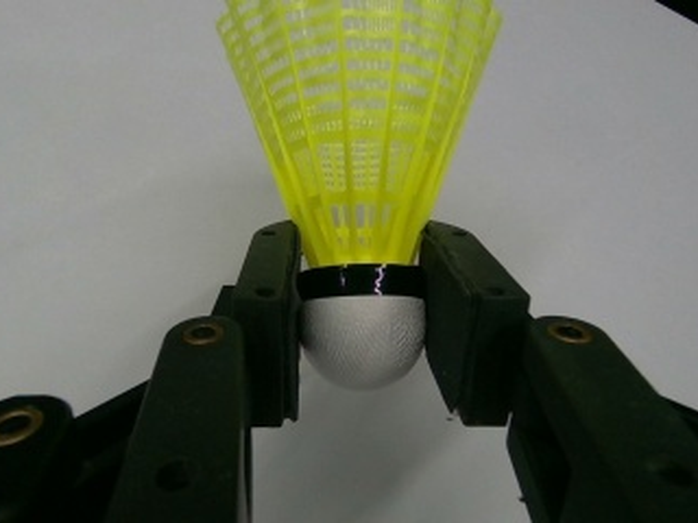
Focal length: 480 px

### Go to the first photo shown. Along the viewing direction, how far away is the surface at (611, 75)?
22.4 cm

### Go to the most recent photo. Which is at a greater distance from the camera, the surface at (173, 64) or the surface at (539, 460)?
the surface at (173, 64)

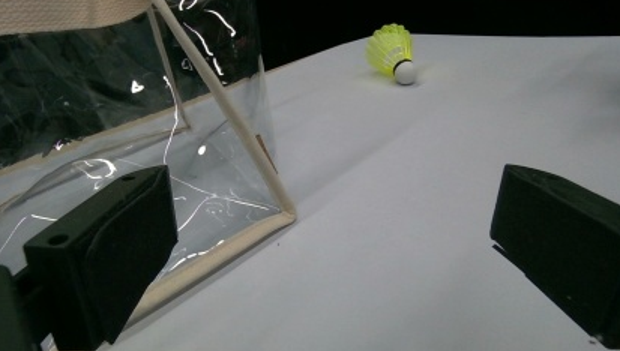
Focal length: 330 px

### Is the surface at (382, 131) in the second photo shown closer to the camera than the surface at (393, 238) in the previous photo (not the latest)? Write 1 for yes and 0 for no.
0

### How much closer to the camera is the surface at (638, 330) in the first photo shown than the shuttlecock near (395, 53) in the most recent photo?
25.1 cm

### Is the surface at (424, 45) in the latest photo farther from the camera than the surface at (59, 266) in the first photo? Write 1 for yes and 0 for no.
1

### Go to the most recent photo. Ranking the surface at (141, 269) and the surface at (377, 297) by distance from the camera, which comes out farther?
the surface at (377, 297)

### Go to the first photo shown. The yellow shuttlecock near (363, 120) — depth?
8.1 cm

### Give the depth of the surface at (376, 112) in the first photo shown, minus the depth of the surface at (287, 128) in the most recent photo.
-26.5 cm

